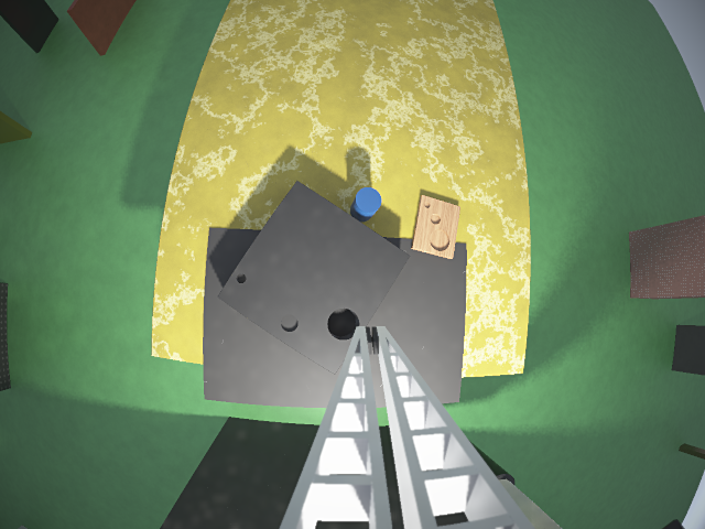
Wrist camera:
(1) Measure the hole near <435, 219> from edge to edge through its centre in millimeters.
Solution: 18
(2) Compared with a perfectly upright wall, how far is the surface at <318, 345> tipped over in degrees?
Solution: 90
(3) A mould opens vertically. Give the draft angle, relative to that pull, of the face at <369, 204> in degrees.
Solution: 89
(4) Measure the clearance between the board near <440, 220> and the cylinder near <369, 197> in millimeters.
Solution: 73
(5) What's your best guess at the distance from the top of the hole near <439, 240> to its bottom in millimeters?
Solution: 7
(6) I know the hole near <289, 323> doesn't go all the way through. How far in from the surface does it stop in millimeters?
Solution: 5
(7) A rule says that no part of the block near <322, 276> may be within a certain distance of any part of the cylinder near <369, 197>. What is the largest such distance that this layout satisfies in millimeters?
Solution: 14
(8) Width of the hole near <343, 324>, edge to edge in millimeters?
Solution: 45
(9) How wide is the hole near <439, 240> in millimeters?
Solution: 37
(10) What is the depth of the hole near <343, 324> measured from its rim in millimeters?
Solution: 38
